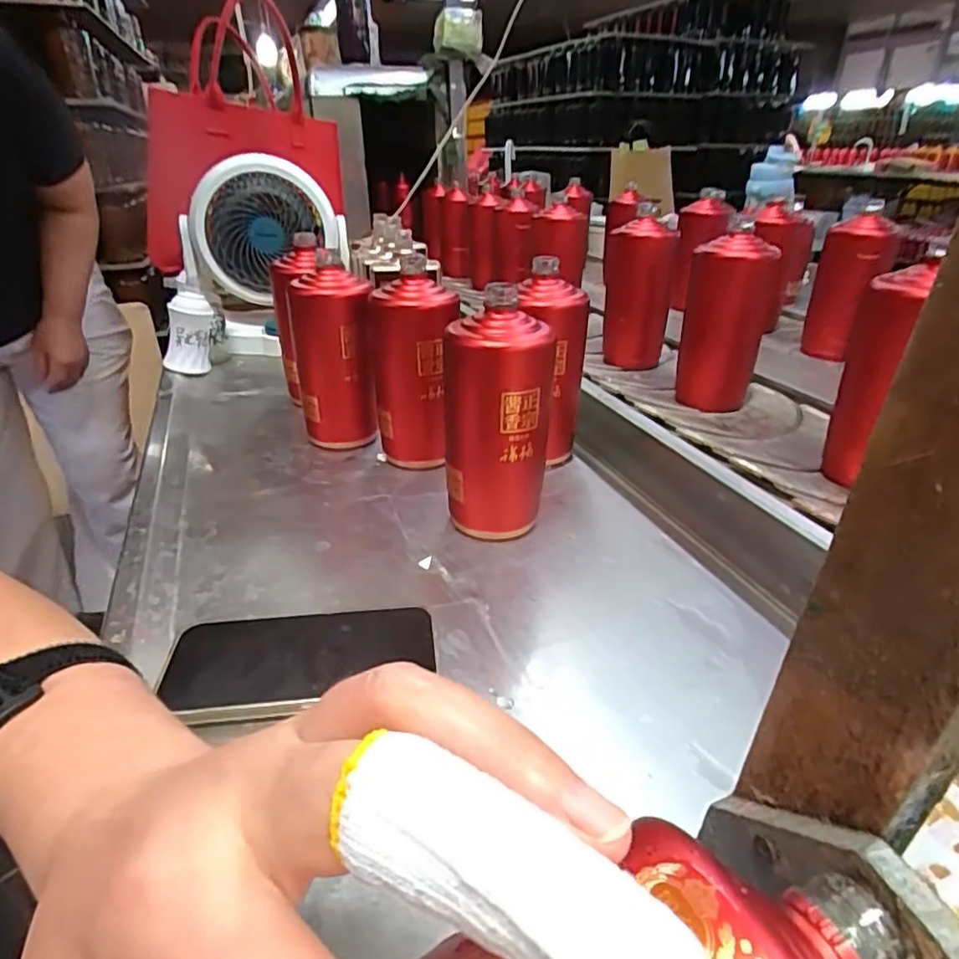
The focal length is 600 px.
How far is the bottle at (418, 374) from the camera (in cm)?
58.5
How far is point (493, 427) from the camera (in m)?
0.44
